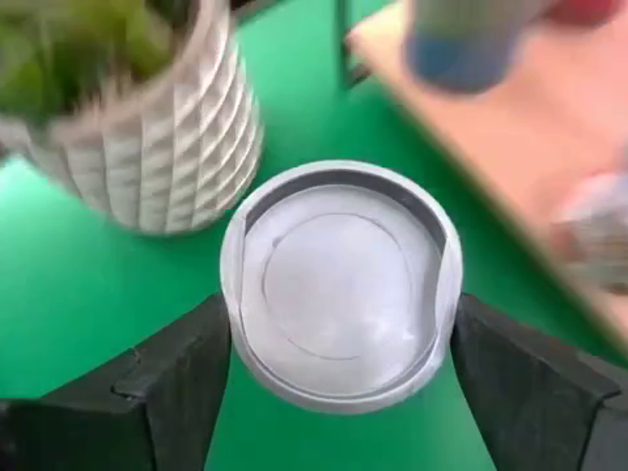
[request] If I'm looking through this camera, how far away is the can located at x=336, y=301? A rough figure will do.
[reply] About 0.10 m.
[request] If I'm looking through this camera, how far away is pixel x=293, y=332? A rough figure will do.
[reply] About 0.10 m.
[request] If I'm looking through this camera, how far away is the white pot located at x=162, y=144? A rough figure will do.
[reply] About 0.20 m.
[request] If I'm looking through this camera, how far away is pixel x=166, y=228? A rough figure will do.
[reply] About 0.27 m.
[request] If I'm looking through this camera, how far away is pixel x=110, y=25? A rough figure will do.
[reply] About 0.16 m.
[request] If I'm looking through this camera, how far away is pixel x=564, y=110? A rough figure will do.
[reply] About 0.24 m.
